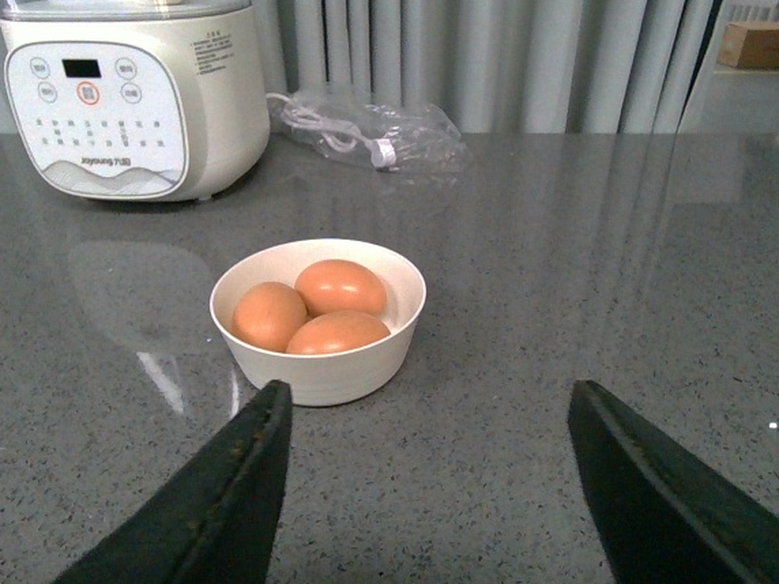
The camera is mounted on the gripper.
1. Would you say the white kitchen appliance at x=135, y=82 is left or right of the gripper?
Left.
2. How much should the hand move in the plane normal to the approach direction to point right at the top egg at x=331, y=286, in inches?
Left 1.4 in and down 3.7 in.
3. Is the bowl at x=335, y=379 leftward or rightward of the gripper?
Left.
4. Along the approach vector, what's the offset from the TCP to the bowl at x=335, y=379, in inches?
5.0 in.
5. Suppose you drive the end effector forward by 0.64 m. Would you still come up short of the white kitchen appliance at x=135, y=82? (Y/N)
N.
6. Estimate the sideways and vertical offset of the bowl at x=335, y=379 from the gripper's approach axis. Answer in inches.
Left 1.1 in and down 4.2 in.
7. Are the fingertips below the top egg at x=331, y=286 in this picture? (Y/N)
Y.
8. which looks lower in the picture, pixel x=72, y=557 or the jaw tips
Pixel x=72, y=557.
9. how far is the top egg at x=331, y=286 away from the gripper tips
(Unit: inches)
8.6 in.
